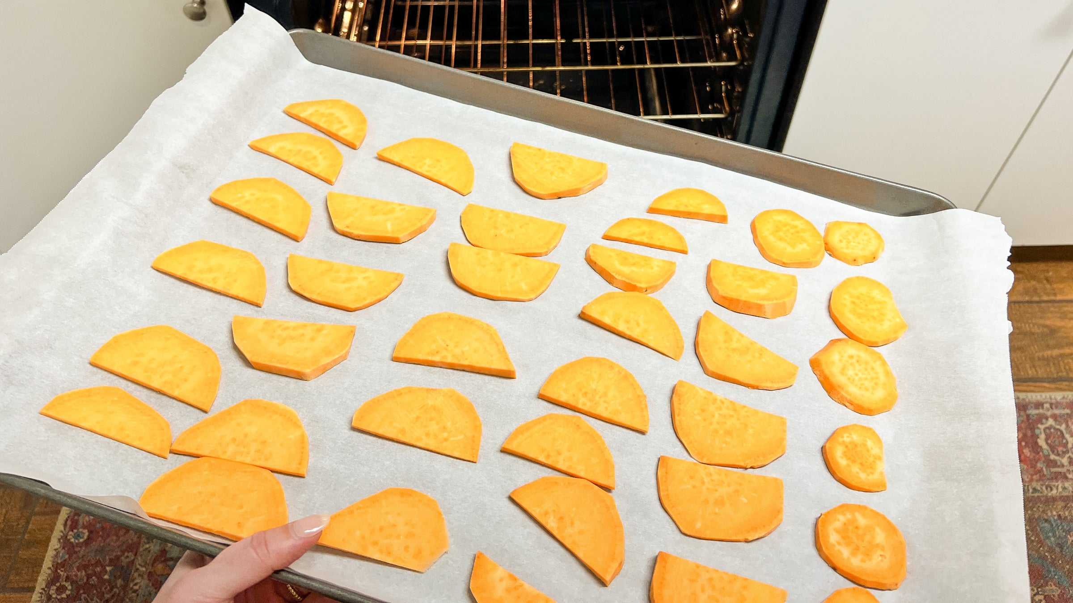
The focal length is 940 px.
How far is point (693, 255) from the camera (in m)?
0.51
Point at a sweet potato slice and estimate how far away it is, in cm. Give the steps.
Location: (217, 498)
Opposite edges: (142, 492), (285, 502)
Size in pixels = √((285 - 142)² + (502 - 492)²) = 143 px
Physical size ≈ 6.3 cm
Distance from the camera = focal length · physical size / size in pixels = 940 · 6.3 / 143 = 41.4 cm
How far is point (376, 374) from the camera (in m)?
0.46
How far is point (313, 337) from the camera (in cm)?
46.7
